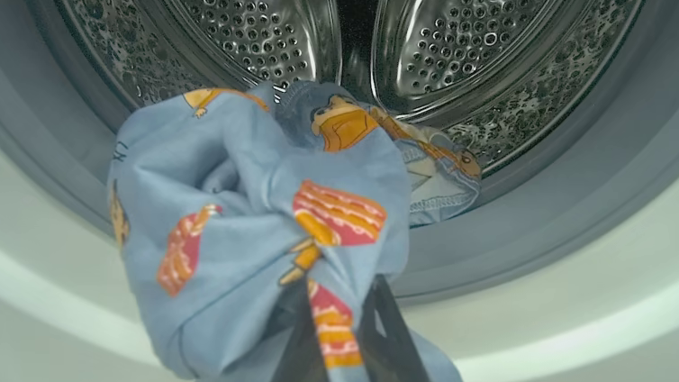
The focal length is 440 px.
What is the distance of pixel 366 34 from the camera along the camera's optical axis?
537mm

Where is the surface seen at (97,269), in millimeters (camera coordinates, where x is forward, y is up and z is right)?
(274, -49, -148)

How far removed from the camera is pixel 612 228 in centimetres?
21.9

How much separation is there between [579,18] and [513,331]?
35.7 centimetres

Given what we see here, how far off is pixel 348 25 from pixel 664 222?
0.412 metres

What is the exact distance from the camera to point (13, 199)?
0.241m

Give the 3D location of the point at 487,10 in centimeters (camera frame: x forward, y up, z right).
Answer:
(51.4, 20.6, 17.0)

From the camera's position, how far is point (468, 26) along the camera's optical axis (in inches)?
20.81

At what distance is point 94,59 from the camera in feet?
0.904

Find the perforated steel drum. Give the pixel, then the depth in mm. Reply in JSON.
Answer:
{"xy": [492, 16], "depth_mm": 519}

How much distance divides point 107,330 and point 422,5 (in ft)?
1.473

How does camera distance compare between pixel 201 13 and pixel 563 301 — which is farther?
pixel 201 13

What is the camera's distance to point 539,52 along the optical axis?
0.509m

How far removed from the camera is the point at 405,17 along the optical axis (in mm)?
521

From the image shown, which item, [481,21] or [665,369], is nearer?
[665,369]

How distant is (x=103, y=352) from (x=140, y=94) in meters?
0.178

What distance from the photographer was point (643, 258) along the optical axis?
22.8 cm

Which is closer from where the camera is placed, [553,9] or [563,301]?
[563,301]
